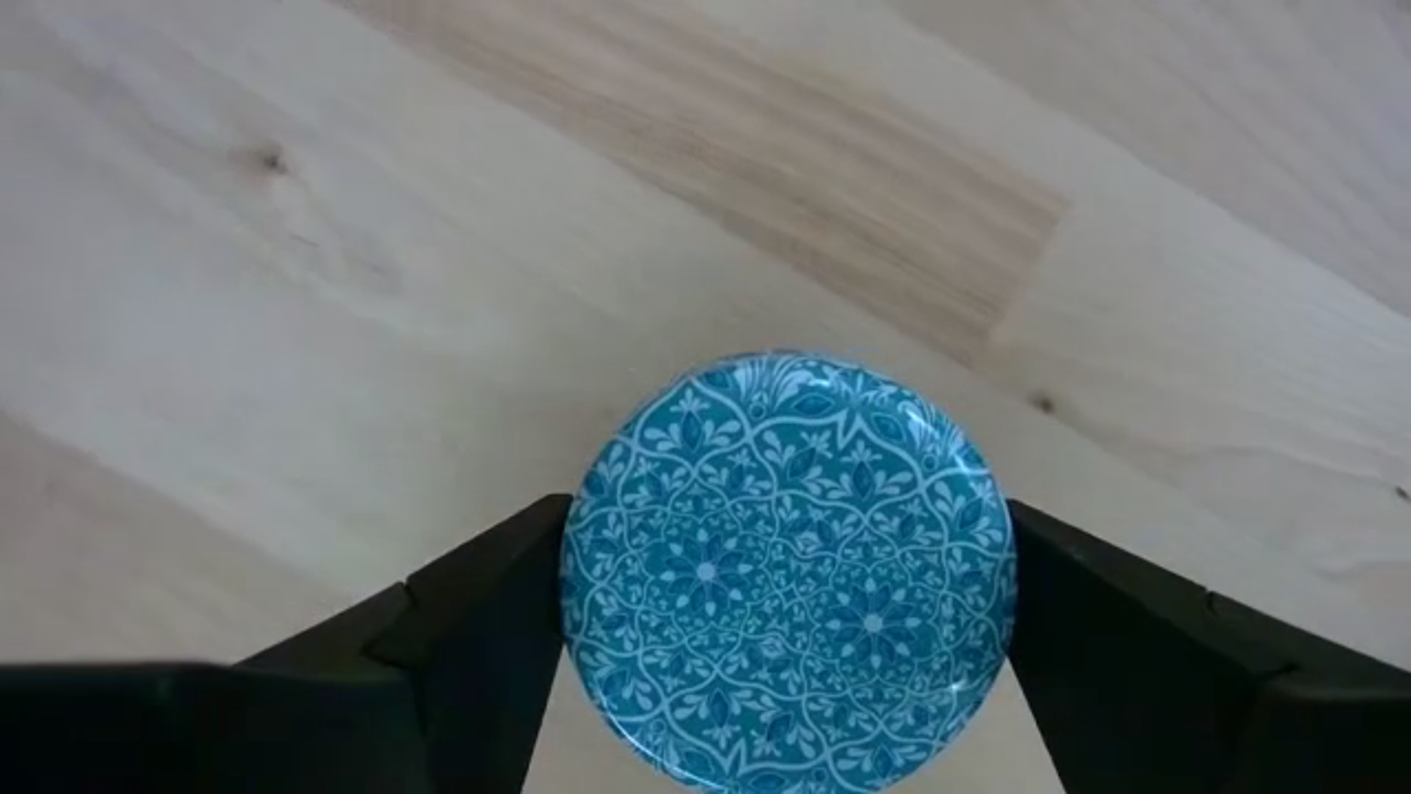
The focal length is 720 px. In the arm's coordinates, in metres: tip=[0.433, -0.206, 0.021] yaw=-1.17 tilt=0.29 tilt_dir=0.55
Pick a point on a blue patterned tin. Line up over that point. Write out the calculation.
Blue patterned tin: pixel (788, 570)
Going straight down, the gripper lands at: (778, 528)
Gap right in the picture ≈ 0.001 m
Gap up in the picture ≈ -0.001 m
Picture right, in the arm's axes = (cos(yaw), sin(yaw)) = (cos(-1.17), sin(-1.17)) = (0.390, -0.921)
Picture up, in the arm's axes = (-sin(yaw), cos(yaw)) = (0.921, 0.390)
Move = gap right × picture right + gap up × picture up = 0.001 × (0.390, -0.921) + (-0.001) × (0.921, 0.390) = (-0.001, -0.001) m
Target = tip + move = (0.433, -0.206) + (-0.001, -0.001) = (0.432, -0.207) m
Distance to move = √((-0.001)² + (-0.001)²) = 0.001 m
Lined up to begin with (within 0.02 m)? 0.001 < 0.02, so yes
